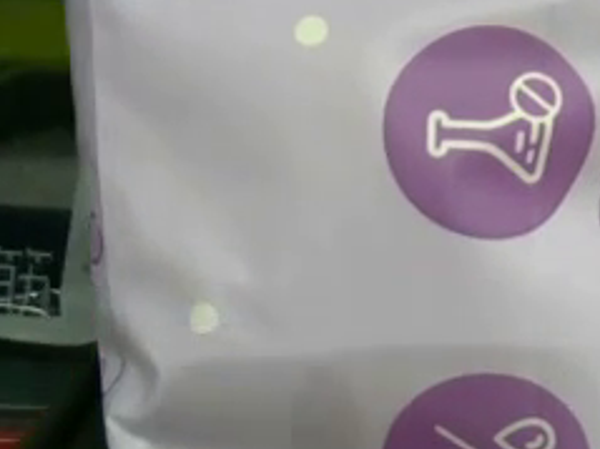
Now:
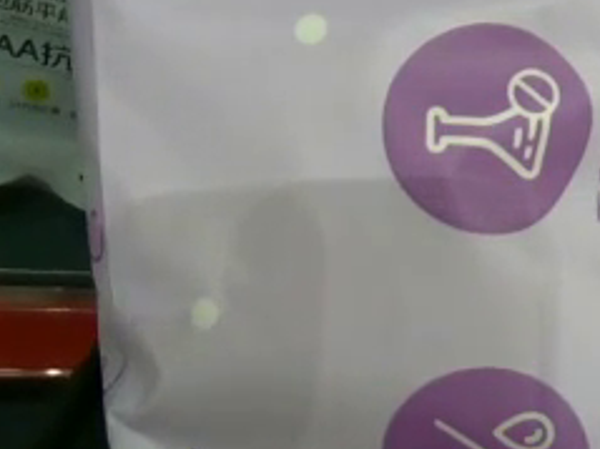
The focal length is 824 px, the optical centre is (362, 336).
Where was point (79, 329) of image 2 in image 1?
out of view
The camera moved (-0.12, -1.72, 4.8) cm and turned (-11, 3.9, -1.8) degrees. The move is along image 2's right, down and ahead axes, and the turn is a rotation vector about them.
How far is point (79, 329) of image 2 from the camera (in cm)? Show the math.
Same point in image 1: out of view, so can't triangulate
Estimated depth ≈ 33.2 cm
